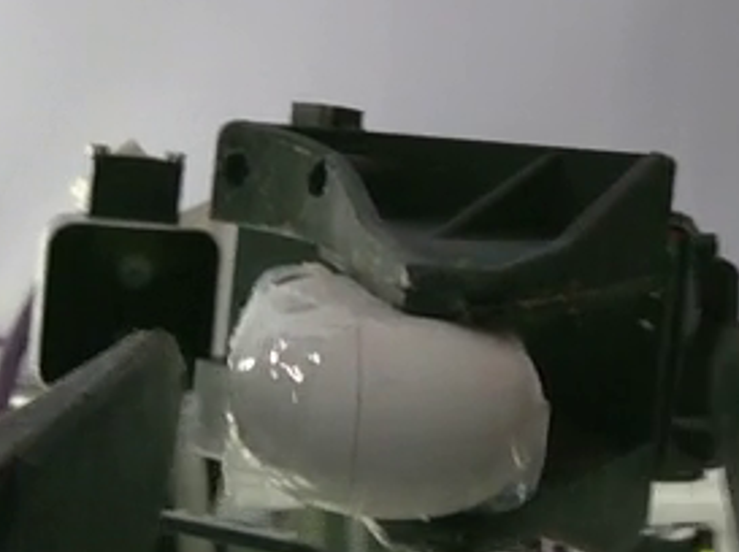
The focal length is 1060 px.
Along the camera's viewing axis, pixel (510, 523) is 0.141 m out.
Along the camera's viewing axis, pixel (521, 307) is 0.136 m out.
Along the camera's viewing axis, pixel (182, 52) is 0.771 m out.
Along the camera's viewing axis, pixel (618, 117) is 0.727 m out.
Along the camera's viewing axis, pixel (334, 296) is 0.135 m out.
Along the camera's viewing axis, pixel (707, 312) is 0.354 m out.
